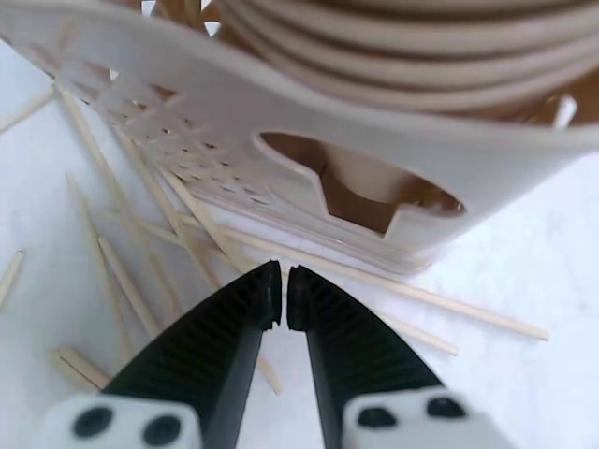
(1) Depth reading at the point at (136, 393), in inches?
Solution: 3.3 in
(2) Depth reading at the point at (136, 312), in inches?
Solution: 8.9 in
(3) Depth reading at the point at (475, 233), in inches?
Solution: 8.5 in
